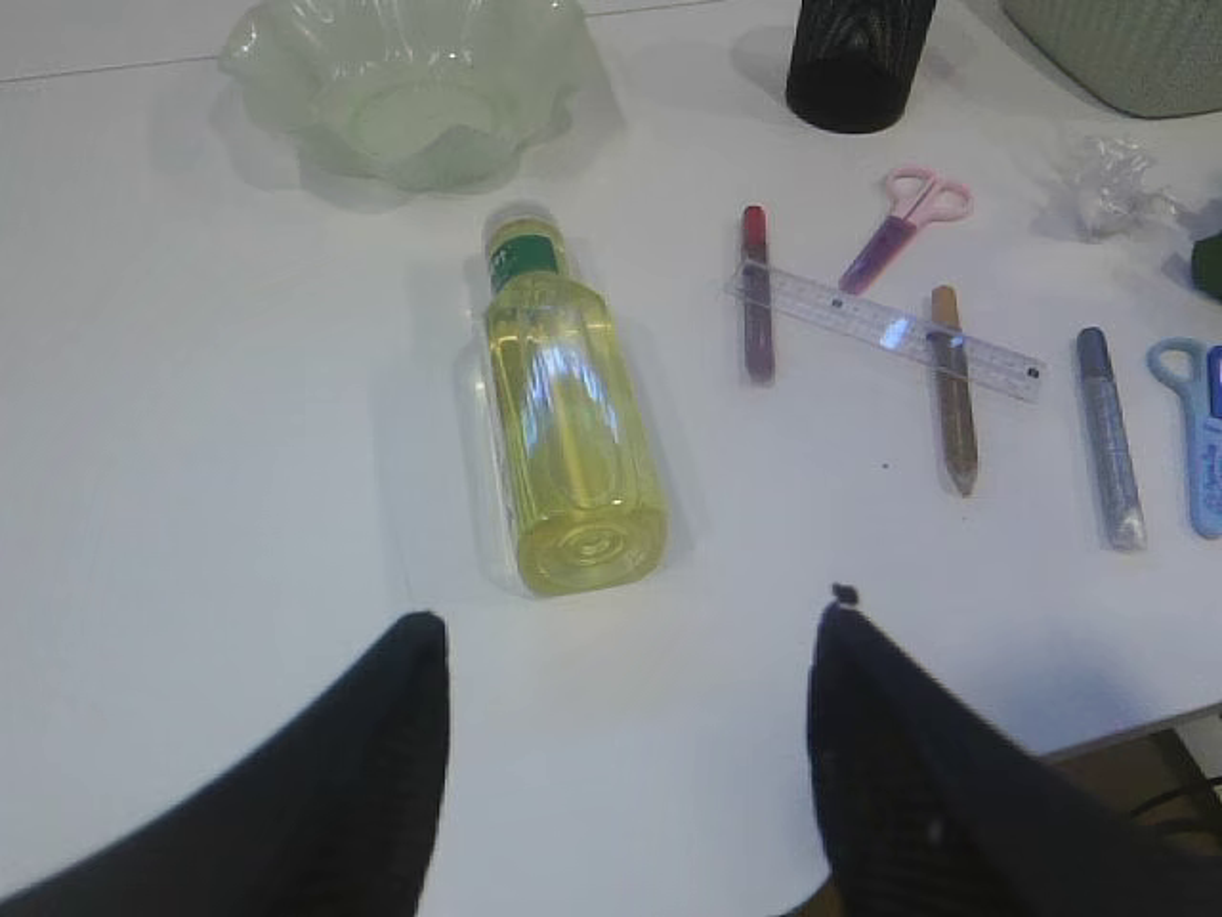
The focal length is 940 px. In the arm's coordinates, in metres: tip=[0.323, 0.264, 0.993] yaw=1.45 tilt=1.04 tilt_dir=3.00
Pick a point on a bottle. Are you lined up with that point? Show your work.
Bottle: pixel (587, 507)
Going straight down, the gripper lands: below the image
Gap right in the image ≈ -0.005 m
Gap up in the image ≈ 0.150 m
Image right, in the arm's axes = (cos(yaw), sin(yaw)) = (cos(1.45), sin(1.45)) = (0.121, 0.993)
Image up, in the arm's axes = (-sin(yaw), cos(yaw)) = (-0.993, 0.121)
Move = gap right × image right + gap up × image up = -0.005 × (0.121, 0.993) + 0.150 × (-0.993, 0.121) = (-0.150, 0.013) m
New position = tip + move = (0.323, 0.264) + (-0.150, 0.013) = (0.173, 0.277) m
Distance to move = √((-0.150)² + 0.013²) = 0.151 m
Lined up (within 0.02 m)? 0.151 ≥ 0.02, so no
